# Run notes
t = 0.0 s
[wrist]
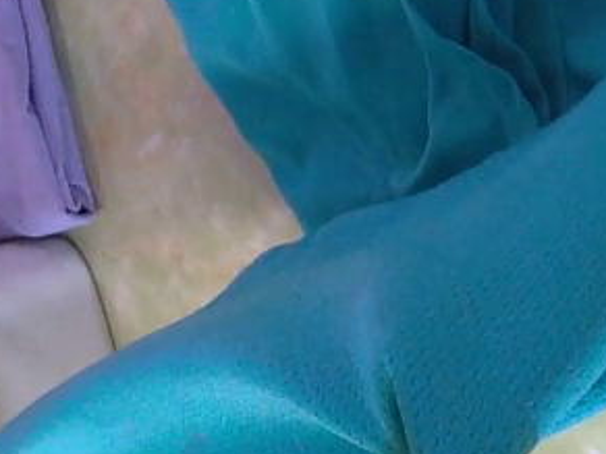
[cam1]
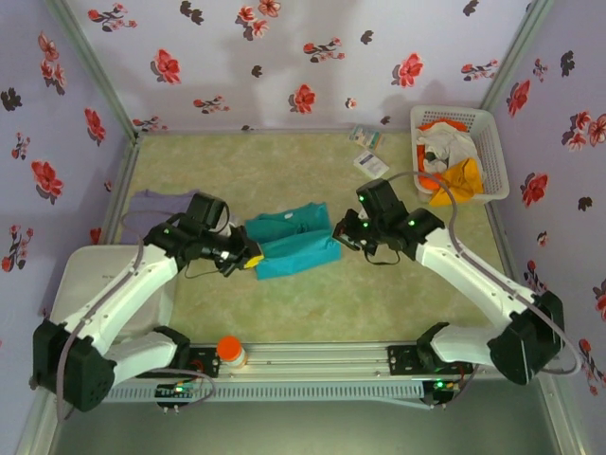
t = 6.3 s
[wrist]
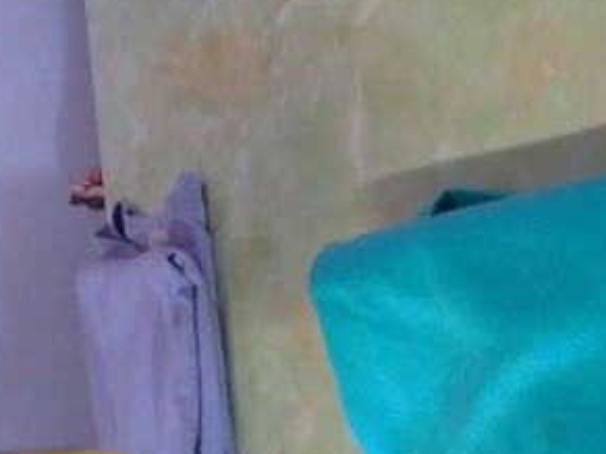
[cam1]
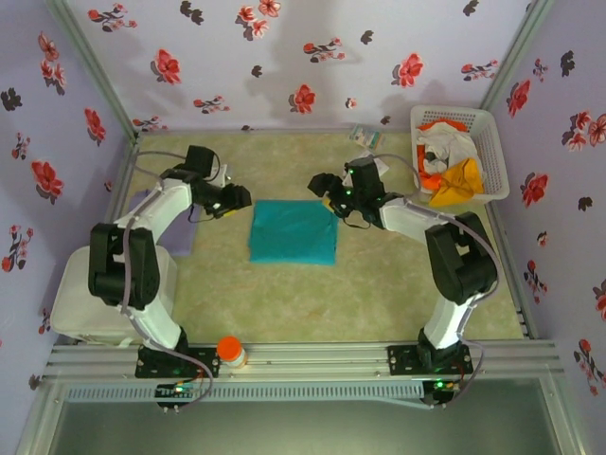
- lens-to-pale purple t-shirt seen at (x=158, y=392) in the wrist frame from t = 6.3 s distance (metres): 0.479
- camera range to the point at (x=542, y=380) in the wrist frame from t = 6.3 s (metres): 0.199
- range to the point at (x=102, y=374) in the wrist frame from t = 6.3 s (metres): 0.588
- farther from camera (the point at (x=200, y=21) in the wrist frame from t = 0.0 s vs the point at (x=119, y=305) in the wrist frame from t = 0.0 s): point at (x=119, y=305) in the wrist frame from t = 0.0 s
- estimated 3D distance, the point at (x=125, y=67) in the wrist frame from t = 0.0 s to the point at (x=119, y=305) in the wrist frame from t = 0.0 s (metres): 0.150
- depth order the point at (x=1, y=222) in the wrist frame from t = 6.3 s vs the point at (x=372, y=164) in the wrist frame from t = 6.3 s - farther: point at (x=1, y=222) in the wrist frame from t = 6.3 s
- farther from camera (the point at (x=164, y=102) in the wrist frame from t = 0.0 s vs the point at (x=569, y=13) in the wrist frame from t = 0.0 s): point at (x=164, y=102) in the wrist frame from t = 0.0 s
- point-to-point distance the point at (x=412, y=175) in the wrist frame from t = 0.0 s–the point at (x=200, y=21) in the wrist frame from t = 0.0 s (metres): 0.126
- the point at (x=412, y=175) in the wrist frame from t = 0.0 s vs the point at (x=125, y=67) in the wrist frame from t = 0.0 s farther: point at (x=125, y=67) in the wrist frame from t = 0.0 s
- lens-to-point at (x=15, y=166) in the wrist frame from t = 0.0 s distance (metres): 0.501
